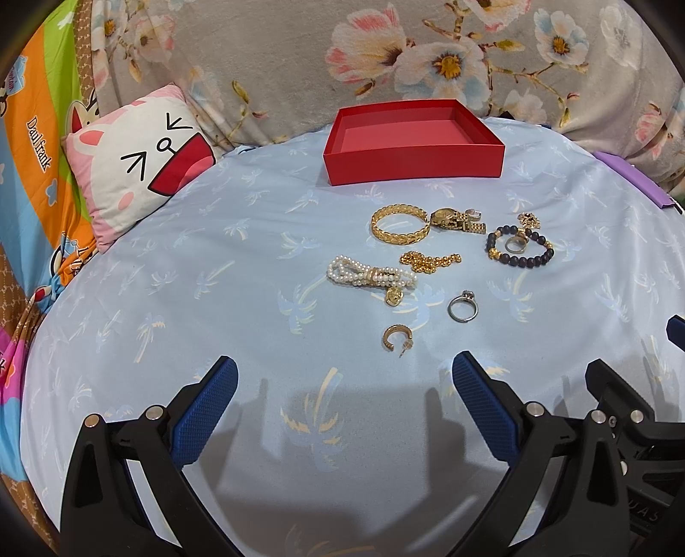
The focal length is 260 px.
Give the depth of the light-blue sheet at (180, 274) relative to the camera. about 250 mm
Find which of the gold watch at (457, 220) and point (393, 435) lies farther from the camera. the gold watch at (457, 220)
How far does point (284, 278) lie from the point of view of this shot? about 216 mm
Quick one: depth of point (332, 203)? about 305 mm
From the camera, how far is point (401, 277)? about 188 mm
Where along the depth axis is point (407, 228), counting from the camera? about 244 mm
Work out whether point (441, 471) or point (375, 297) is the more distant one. point (375, 297)
